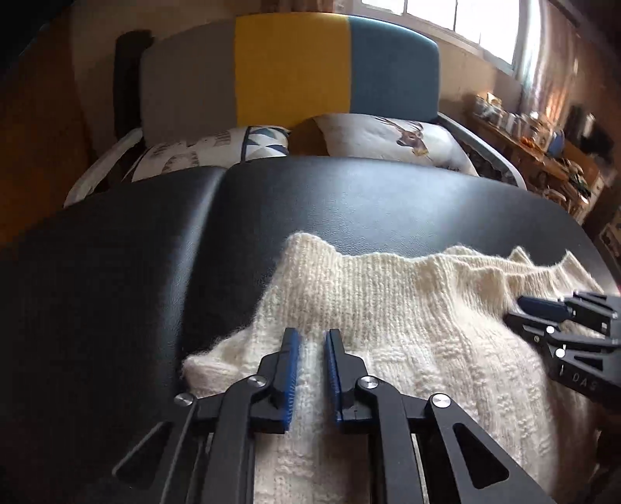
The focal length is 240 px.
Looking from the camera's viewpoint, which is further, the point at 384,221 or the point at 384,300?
the point at 384,221

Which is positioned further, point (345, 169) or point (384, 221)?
point (345, 169)

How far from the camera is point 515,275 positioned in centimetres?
14.9

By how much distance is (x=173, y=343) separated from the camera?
0.473ft

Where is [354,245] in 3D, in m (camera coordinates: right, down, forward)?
(0.039, -0.023, 0.210)

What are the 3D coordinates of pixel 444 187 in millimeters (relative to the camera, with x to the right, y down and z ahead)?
(197, -123, 294)

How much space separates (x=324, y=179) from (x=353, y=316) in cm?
20.3

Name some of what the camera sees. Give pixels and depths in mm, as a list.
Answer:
- black leatherette table (350, 201): 251 mm
- fuzzy cream knit sweater (407, 310): 135 mm

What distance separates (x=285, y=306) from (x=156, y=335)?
10.7 centimetres

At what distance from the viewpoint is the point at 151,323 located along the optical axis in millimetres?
152

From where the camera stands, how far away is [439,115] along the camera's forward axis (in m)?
0.700

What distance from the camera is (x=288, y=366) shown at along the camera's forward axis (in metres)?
0.088

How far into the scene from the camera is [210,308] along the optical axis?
166 millimetres

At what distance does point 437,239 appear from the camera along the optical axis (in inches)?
8.71

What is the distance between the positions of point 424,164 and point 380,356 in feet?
2.127

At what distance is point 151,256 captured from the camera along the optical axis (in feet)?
0.627

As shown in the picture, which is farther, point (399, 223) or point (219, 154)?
point (219, 154)

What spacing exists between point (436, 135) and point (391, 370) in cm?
79.8
